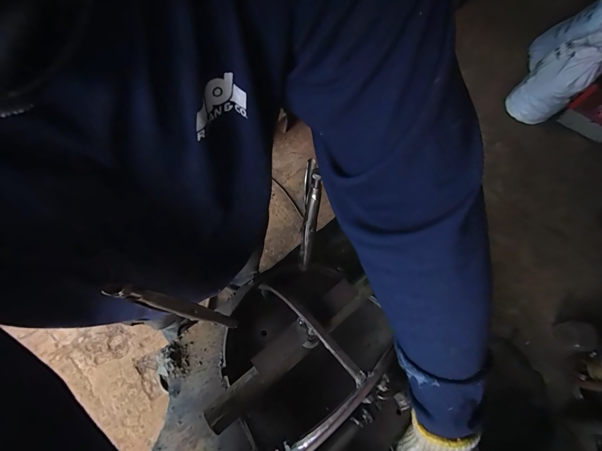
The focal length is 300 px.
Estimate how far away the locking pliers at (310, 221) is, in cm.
37.7
